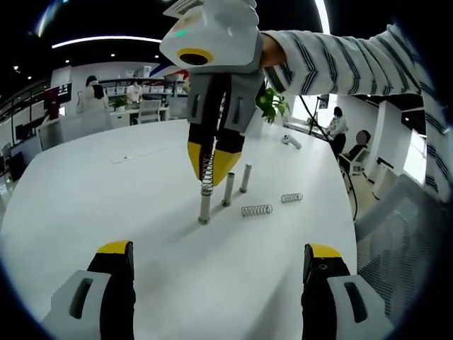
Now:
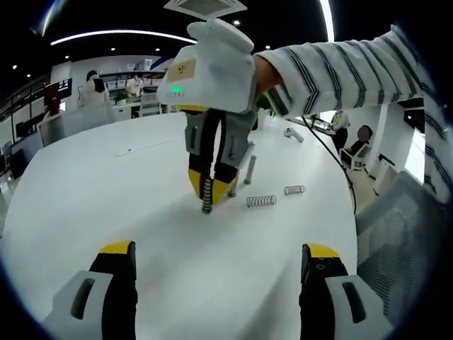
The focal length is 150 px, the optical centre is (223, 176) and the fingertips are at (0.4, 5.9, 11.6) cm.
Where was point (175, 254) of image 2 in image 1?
[174, 262]
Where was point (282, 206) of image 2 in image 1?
[279, 215]
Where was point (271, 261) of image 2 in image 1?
[270, 269]
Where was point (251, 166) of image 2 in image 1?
[247, 175]
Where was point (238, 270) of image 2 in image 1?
[234, 279]
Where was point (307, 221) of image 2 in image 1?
[305, 229]
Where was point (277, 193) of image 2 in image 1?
[273, 201]
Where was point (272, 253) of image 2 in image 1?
[269, 261]
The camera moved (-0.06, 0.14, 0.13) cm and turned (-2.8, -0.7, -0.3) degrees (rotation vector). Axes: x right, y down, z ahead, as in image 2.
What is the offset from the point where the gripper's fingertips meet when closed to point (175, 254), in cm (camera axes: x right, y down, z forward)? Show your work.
In image 1: (174, 262)
Lens distortion: too large to triangulate
Depth ~ 15.1 cm
Right of the camera ~ -5.6 cm
Down from the camera ~ 9.1 cm
From the fingertips = (right, down, depth) - fingertips = (-5.6, 9.1, 15.1) - (0.4, 5.9, 11.6) = (-6.0, 3.2, 3.5) cm
Between the fingers? no
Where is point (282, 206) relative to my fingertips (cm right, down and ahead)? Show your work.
In image 1: (279, 215)
Lens distortion: small
Without the rotation = (279, 215) rotated by (2.8, 0.7, 0.3) degrees = (280, 208)
Disparity in x = 280 - 282 = -2 px, too small to triangulate
Depth ~ 24.9 cm
Right of the camera ~ 10.6 cm
Down from the camera ~ 5.5 cm
From the fingertips = (right, down, depth) - fingertips = (10.6, 5.5, 24.9) - (0.4, 5.9, 11.6) = (10.2, -0.4, 13.3) cm
Between the fingers? no
